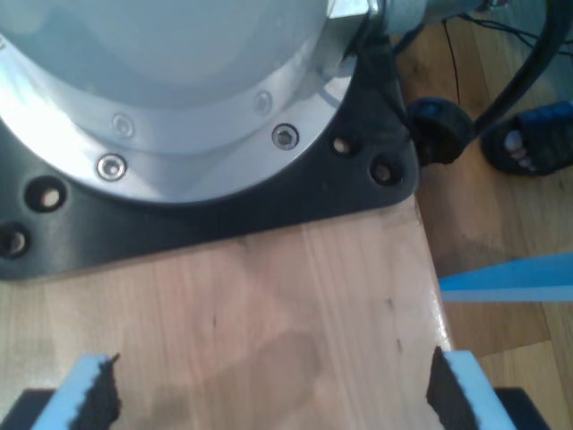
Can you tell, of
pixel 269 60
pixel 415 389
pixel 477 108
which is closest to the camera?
pixel 269 60

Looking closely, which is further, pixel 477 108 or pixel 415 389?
pixel 477 108

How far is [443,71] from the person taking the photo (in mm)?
1041

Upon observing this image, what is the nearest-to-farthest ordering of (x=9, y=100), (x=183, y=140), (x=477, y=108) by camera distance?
(x=183, y=140) < (x=9, y=100) < (x=477, y=108)

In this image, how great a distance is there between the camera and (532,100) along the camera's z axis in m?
1.052

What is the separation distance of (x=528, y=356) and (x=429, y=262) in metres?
0.906

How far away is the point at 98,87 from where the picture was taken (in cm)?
9.3

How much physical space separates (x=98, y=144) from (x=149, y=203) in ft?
0.115

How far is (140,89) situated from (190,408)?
0.116 m

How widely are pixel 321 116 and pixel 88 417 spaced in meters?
0.107

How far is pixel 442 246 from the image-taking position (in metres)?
0.979

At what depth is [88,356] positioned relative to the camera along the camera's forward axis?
0.123 meters

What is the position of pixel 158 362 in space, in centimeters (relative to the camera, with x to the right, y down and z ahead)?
(-4.1, 4.6, 17.6)

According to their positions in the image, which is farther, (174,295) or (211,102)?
(174,295)

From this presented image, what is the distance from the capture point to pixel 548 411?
97.4cm

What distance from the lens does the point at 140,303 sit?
17.7 centimetres

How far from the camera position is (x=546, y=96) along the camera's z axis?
1.057 metres

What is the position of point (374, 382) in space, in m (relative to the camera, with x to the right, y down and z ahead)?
(0.029, 0.055, 0.183)

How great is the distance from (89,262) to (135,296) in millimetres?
18

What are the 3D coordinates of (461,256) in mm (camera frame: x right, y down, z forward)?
(312, 67, 983)

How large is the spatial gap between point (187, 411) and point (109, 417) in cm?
5.5

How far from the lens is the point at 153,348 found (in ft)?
0.577

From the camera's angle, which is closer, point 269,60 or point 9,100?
point 269,60
